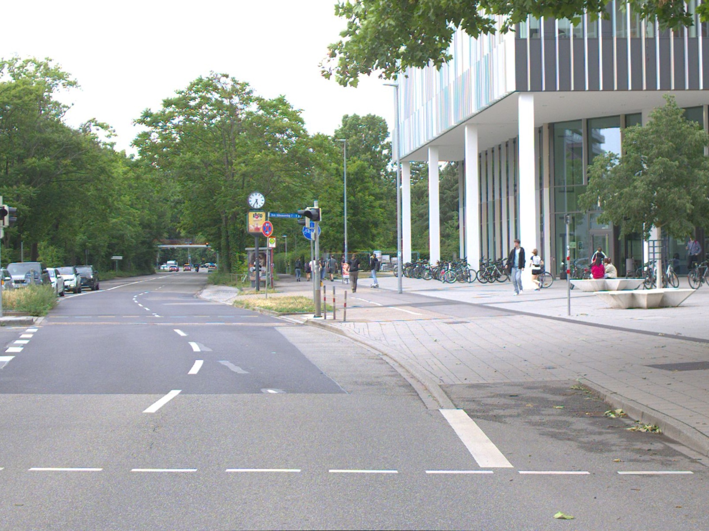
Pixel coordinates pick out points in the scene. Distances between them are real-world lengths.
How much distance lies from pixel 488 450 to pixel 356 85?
25.4ft

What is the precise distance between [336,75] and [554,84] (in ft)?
146

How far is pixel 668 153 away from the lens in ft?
151

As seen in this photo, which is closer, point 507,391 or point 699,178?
point 507,391

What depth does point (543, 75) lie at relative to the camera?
62079mm

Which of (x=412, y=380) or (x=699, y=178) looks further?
(x=699, y=178)

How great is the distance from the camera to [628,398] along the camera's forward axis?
1631cm

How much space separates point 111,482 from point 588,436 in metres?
4.77

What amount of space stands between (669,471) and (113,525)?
444 cm

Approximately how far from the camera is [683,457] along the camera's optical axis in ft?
39.7

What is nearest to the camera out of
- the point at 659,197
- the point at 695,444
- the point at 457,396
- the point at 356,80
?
the point at 695,444

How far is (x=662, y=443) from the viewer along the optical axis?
13.1 meters

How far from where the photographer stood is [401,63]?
18.5m

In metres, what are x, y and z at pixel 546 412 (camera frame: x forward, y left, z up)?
(15.72, -1.98, -1.51)

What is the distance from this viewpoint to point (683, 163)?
45606 millimetres

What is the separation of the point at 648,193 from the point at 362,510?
37600 millimetres

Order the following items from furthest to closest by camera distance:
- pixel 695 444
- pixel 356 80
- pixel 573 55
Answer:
pixel 573 55 → pixel 356 80 → pixel 695 444

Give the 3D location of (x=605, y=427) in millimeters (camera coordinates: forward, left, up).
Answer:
(14361, -2364, -1519)

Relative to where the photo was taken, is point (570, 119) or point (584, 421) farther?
point (570, 119)

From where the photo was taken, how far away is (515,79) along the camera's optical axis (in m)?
63.4

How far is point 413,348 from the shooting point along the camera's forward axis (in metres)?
26.9

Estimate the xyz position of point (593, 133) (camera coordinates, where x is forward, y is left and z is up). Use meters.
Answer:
(75.08, -11.81, 6.49)

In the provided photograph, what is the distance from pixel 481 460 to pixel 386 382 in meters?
7.65
